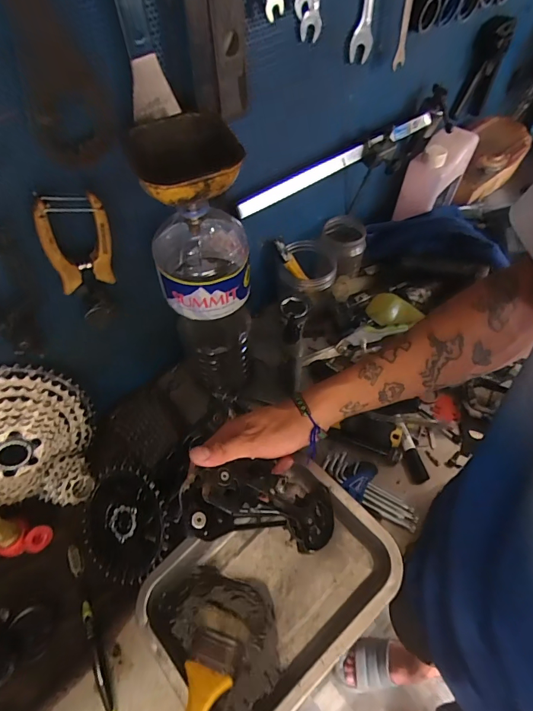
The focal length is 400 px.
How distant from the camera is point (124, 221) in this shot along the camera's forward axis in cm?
44.5

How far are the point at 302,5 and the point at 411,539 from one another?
1.946ft

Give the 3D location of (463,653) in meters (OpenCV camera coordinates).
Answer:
(0.198, 0.300, 0.390)

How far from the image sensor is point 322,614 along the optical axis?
415mm

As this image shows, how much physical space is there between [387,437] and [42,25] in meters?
0.543

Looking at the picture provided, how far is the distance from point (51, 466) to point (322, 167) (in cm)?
52.8

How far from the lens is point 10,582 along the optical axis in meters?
0.459

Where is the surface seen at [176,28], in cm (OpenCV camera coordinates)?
(-7.7, -27.7, 35.5)

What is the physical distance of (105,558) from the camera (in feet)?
1.557

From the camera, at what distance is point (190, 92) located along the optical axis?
15.41 inches

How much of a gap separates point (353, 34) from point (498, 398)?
518mm

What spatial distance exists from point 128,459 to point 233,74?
1.578ft

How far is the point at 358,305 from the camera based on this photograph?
69.3cm

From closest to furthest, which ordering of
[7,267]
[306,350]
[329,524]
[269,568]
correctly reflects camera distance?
[7,267] < [329,524] < [269,568] < [306,350]

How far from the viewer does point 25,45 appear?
0.295 m

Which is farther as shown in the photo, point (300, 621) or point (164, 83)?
point (300, 621)

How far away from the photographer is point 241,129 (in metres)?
0.465

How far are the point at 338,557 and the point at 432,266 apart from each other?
48.6cm

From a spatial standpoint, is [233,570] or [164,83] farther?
[233,570]

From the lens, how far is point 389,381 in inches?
15.83

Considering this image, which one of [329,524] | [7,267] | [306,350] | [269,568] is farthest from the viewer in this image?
[306,350]

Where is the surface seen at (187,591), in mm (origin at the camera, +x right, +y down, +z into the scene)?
(-92, 273, 446)

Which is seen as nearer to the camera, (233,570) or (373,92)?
(233,570)
